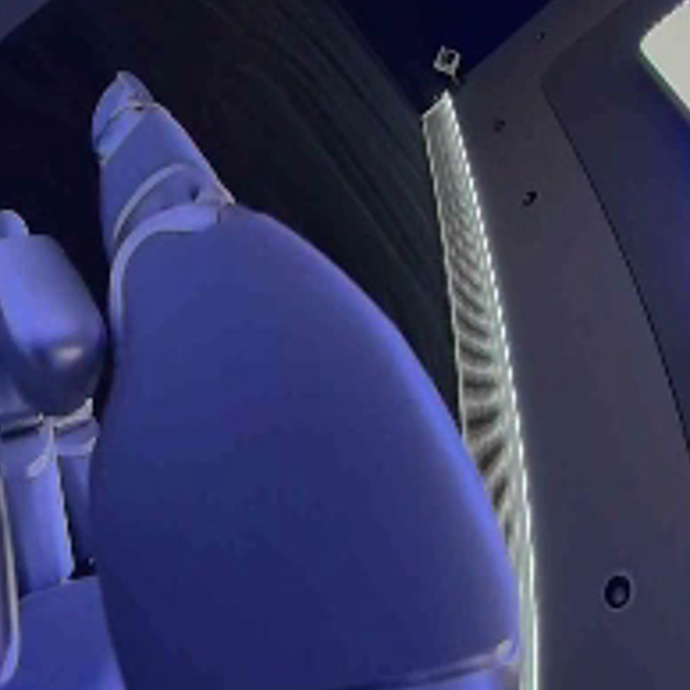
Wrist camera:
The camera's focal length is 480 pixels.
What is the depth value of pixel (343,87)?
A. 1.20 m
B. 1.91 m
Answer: B
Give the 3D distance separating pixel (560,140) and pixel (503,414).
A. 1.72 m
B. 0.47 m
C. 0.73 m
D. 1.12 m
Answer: D
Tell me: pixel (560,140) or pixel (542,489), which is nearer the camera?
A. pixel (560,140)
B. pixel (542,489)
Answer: B
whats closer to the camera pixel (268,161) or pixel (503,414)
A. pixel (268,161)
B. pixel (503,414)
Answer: A
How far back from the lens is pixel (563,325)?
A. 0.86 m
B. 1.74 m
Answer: B
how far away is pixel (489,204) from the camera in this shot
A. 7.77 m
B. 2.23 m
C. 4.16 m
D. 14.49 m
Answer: B
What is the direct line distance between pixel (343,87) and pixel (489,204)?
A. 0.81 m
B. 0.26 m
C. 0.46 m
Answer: A
